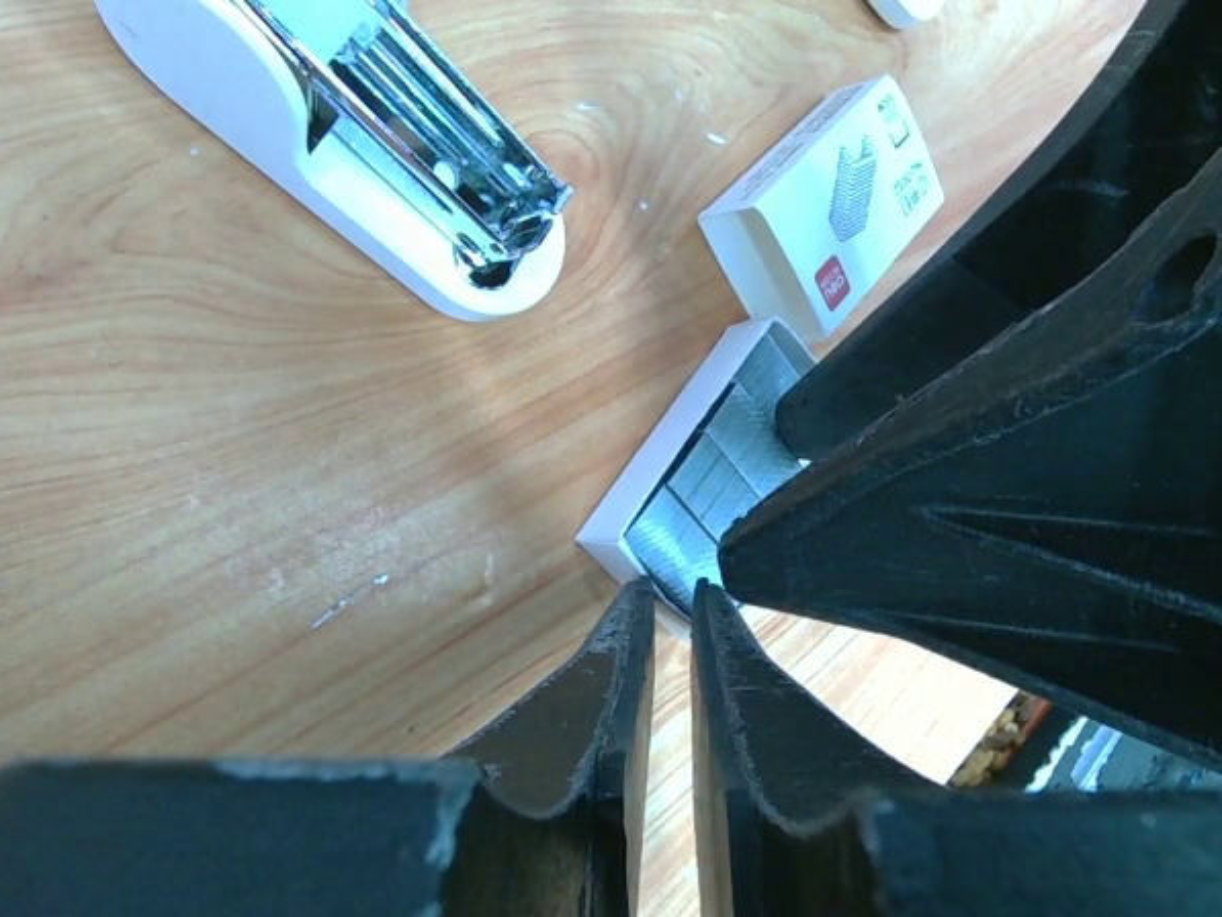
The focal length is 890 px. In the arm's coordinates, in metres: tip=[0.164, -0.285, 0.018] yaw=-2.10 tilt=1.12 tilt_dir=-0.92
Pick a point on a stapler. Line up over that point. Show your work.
Stapler: at (318, 82)
Where the gripper would land: (631, 601)
Offset right in the picture ≈ -0.064 m
Offset up in the picture ≈ 0.064 m
Picture right, in the arm's axes = (cos(yaw), sin(yaw)) = (cos(-2.10), sin(-2.10)) = (-0.505, -0.863)
Picture up, in the arm's axes = (-sin(yaw), cos(yaw)) = (0.863, -0.505)
Move = offset right * picture right + offset up * picture up = -0.064 * (-0.505, -0.863) + 0.064 * (0.863, -0.505) = (0.088, 0.023) m
New position = tip + move = (0.164, -0.285) + (0.088, 0.023) = (0.252, -0.262) m
Distance to move = sqrt(0.088^2 + 0.023^2) = 0.091 m
Lined up already (within 0.02 m)? 0.091 >= 0.02, so no
